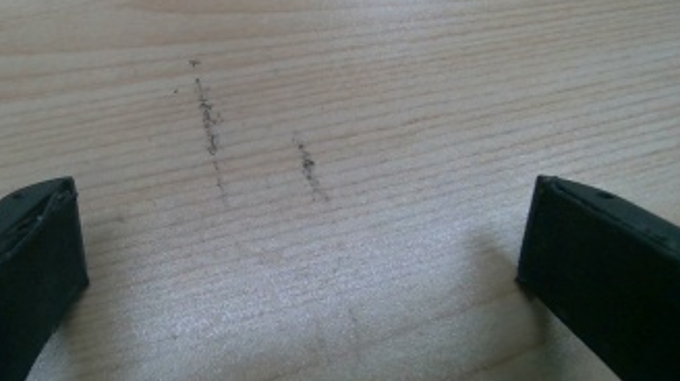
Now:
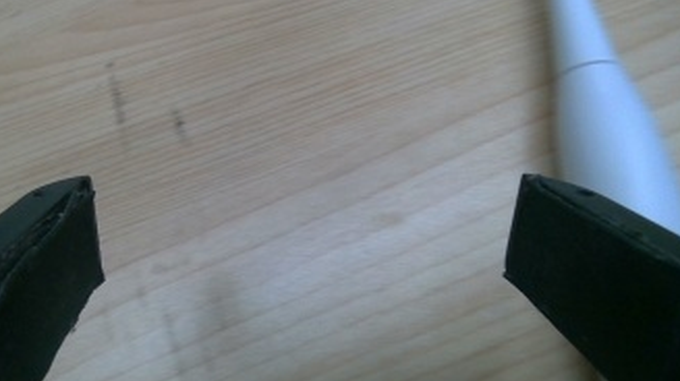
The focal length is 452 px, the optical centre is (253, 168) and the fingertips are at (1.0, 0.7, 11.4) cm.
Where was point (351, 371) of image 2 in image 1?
out of view
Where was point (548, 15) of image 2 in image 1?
out of view
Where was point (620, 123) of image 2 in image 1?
out of view
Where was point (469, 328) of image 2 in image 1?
out of view
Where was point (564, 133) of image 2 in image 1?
out of view
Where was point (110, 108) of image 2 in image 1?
[197, 127]
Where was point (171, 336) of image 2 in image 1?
out of view
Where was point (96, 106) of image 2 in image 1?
[173, 121]
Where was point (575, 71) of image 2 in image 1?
out of view
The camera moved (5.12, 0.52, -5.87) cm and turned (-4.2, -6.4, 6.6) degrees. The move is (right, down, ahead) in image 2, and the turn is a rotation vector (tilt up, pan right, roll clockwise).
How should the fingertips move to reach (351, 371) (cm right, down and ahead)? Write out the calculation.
Match in image 1: out of view, so can't triangulate
Depth by eye ≈ 12.6 cm
Right of the camera = (x − centre x) × depth / focal length = (351 − 253) × 12.6 / 452 = 2.7 cm
Down from the camera = (y − centre y) × depth / focal length = (371 − 168) × 12.6 / 452 = 5.7 cm
From the fingertips = (right, down, depth) − fingertips = (2.7, 5.7, 12.6) − (1.0, 0.7, 11.4) = (1.7, 5.0, 1.2) cm
Would closing now pinch that exact spot? no
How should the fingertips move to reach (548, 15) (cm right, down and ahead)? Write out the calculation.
Match in image 1: out of view, so can't triangulate
Depth by eye ≈ 15.6 cm
Right of the camera = (x − centre x) × depth / focal length = (548 − 253) × 15.6 / 452 = 10.2 cm
Down from the camera = (y − centre y) × depth / focal length = (15 − 168) × 15.6 / 452 = -5.3 cm
From the fingertips = (right, down, depth) − fingertips = (10.2, -5.3, 15.6) − (1.0, 0.7, 11.4) = (9.2, -6.0, 4.2) cm
Would closing now pinch that exact spot? no
